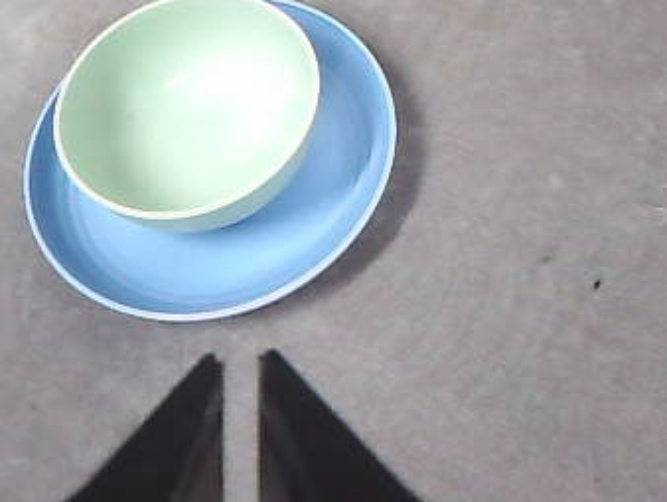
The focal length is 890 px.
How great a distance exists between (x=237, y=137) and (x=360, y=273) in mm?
99

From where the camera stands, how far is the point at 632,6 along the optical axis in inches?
19.10

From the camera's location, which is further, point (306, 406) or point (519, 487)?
point (519, 487)

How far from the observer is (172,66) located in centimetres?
47.5

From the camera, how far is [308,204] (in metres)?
0.45

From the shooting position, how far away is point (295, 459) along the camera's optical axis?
0.09 meters

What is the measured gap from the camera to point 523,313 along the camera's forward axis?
0.42m

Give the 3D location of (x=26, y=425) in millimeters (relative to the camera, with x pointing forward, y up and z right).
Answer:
(425, -84, -147)

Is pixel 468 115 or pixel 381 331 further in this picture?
pixel 468 115

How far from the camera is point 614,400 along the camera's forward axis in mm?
399

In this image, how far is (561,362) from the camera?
408mm

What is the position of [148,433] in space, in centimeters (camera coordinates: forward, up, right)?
(9.8, -2.0, -2.0)

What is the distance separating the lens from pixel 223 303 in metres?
0.43

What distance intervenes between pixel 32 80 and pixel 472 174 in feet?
0.88

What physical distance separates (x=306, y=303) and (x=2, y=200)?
18.8cm

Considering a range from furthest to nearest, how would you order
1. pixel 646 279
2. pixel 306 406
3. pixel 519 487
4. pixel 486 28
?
pixel 486 28 → pixel 646 279 → pixel 519 487 → pixel 306 406

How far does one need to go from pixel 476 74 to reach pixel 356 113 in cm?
6.9

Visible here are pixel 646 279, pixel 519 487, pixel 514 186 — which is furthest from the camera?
pixel 514 186

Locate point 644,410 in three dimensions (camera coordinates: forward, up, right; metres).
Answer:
(0.395, -0.065, 0.128)

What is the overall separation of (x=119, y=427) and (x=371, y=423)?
11.8cm

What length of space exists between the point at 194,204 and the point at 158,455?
0.36 meters

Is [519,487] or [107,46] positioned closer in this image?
[519,487]

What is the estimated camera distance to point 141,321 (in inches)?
17.39
